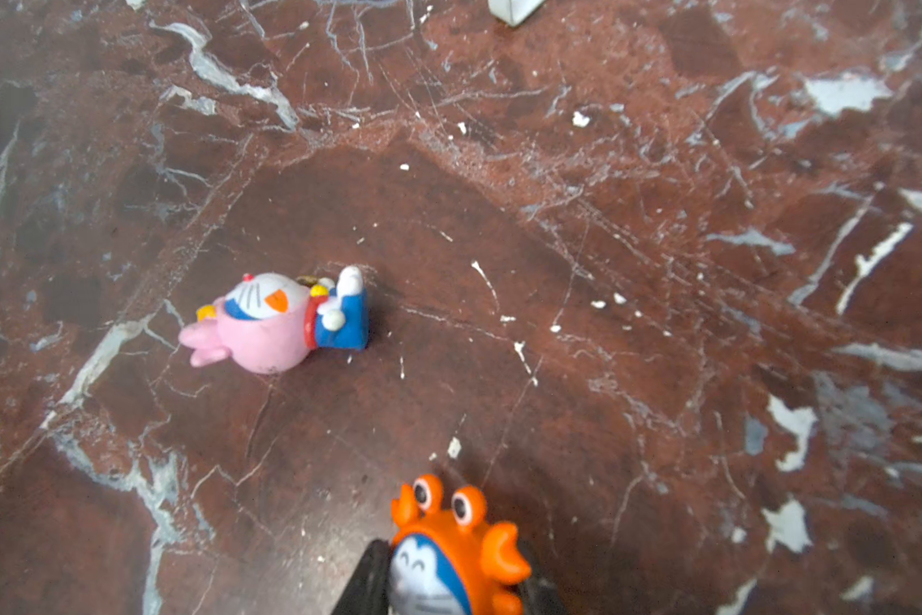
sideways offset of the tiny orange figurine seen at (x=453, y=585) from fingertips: right: 3 millimeters
